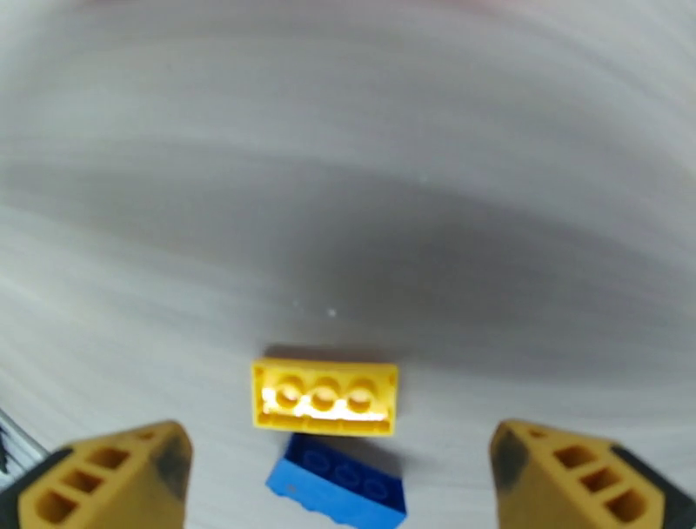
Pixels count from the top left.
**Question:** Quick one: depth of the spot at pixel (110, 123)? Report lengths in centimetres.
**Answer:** Around 16.7 cm

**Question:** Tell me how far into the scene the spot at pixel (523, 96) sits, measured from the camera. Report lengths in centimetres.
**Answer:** Around 15.3 cm

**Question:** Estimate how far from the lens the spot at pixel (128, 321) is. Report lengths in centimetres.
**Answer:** Around 16.9 cm

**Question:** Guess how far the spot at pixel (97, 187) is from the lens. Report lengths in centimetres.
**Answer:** Around 16.8 cm

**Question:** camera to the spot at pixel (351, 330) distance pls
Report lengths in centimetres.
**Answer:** Around 16.2 cm

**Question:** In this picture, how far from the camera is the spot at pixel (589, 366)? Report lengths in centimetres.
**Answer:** Around 15.5 cm

